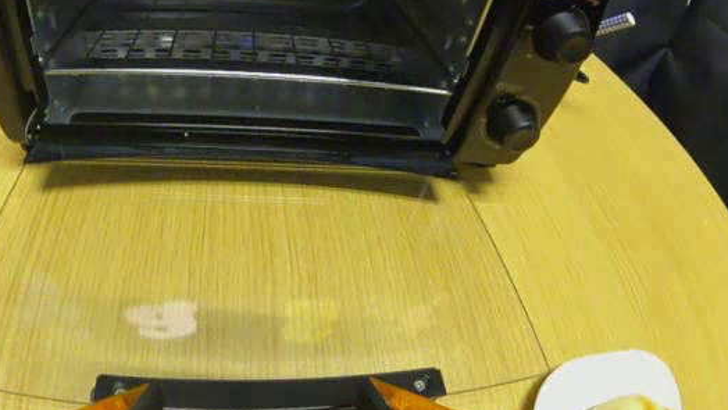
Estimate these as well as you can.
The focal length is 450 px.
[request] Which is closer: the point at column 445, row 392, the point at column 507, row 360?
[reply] the point at column 445, row 392
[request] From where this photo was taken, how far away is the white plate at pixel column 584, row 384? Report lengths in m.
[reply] 0.20 m
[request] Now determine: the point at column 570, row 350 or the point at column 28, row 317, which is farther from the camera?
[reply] the point at column 570, row 350
